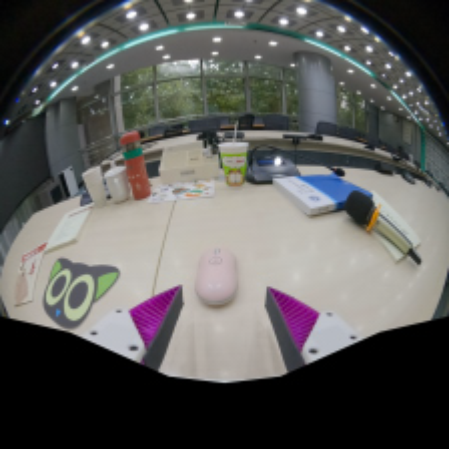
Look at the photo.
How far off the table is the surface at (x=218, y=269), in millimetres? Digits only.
30
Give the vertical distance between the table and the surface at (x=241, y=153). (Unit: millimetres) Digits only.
110
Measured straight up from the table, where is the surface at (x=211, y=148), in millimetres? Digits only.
101
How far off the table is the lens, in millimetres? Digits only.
218
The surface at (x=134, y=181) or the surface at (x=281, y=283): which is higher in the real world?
surface at (x=134, y=181)
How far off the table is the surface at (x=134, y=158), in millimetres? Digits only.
135
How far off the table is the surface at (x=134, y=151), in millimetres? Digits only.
157
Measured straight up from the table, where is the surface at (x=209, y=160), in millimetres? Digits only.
59
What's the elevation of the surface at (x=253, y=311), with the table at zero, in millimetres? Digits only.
0
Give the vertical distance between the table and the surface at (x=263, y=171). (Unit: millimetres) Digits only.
35
